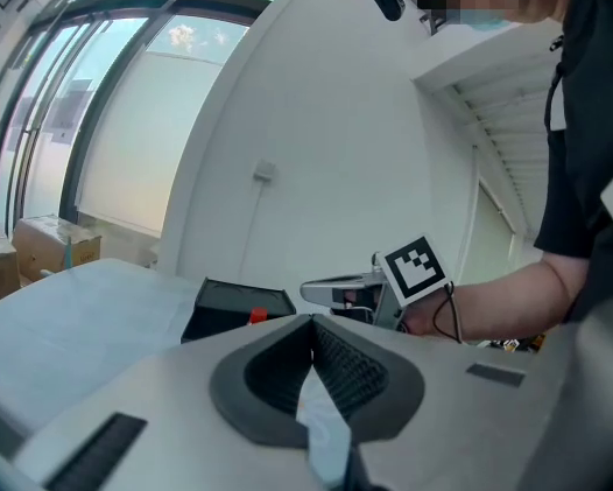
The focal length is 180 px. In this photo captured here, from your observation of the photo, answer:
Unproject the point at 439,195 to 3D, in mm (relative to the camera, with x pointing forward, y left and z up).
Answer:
(1195, -1089, 391)

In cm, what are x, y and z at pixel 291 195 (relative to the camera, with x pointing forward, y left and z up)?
(81.7, 7.0, 24.0)

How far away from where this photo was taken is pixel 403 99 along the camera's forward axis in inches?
36.77

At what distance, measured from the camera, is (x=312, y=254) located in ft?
2.980

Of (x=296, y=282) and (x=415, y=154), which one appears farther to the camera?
(x=415, y=154)

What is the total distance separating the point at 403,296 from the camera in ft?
0.574

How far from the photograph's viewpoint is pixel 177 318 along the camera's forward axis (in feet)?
1.222

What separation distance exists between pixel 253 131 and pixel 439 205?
1452mm

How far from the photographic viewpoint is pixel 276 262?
0.854 meters

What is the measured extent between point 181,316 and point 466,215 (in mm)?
2263

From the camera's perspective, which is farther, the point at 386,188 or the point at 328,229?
the point at 386,188

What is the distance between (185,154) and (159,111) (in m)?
0.672

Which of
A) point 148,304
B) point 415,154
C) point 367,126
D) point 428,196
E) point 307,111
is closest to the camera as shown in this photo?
point 148,304

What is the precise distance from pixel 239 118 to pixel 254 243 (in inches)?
23.46

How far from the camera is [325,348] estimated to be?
9.4 cm

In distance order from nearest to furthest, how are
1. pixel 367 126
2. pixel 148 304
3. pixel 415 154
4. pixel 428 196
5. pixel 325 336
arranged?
1. pixel 325 336
2. pixel 148 304
3. pixel 367 126
4. pixel 415 154
5. pixel 428 196

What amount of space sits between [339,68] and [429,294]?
1259mm

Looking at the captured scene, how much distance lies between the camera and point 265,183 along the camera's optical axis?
2.518ft

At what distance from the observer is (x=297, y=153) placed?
786 mm

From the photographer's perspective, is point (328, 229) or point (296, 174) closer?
point (296, 174)

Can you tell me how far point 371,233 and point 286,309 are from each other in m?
0.746

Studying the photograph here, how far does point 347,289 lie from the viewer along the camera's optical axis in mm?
213

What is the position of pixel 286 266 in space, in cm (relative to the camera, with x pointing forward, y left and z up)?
(87.1, 10.1, -10.5)
